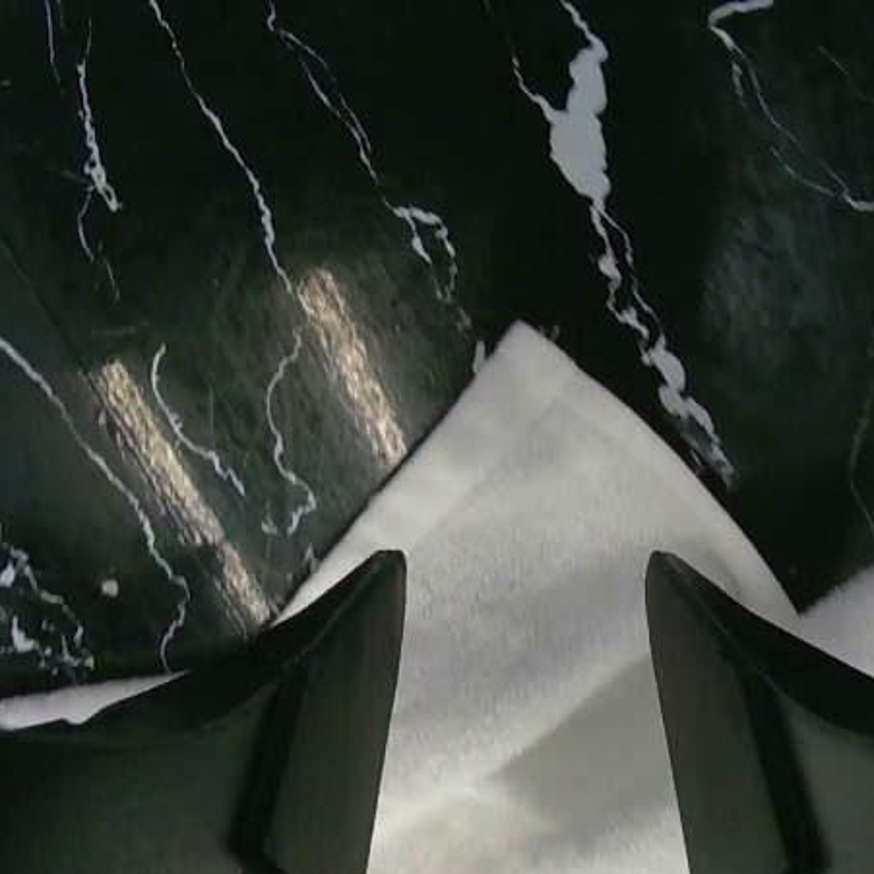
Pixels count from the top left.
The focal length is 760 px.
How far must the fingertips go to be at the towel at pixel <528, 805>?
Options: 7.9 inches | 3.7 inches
3.7 inches
